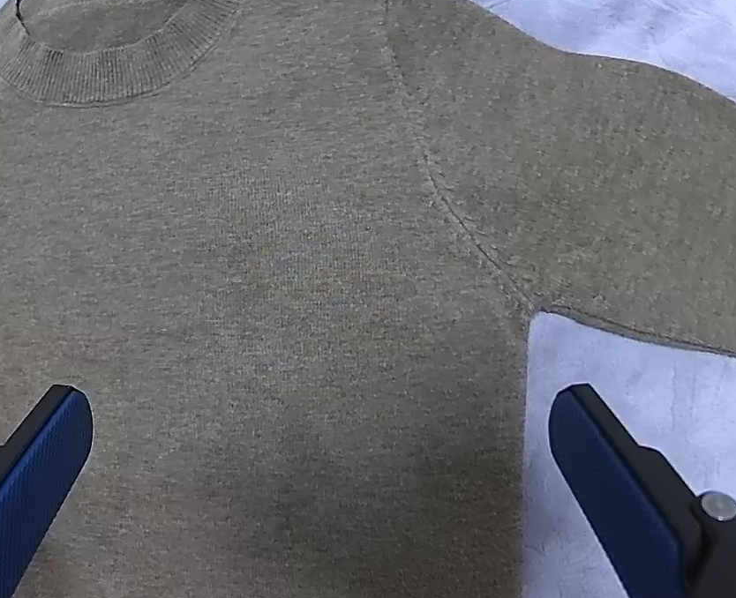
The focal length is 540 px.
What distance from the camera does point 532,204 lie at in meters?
0.26

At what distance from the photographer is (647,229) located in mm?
251

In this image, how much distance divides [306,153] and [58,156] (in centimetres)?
13.8

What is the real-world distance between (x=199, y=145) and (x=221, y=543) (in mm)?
198

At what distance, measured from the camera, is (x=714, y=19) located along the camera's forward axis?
256 mm

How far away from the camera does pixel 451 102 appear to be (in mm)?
265

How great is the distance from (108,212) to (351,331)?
13.8cm

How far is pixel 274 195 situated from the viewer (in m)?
0.26

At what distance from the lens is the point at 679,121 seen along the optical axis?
0.25 meters

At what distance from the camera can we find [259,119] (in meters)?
0.26

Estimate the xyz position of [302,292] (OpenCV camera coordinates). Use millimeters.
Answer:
(-31, -3, 256)

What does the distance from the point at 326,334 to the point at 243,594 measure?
0.14 metres

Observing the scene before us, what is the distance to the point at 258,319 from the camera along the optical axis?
25.4 centimetres

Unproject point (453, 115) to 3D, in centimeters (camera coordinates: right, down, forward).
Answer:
(4.5, -9.2, 26.5)

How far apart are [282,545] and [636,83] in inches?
11.57

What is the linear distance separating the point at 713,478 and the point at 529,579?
0.366 feet

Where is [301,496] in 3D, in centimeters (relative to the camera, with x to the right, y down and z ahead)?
(-2.9, 9.2, 24.1)

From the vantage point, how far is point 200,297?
25.4 centimetres
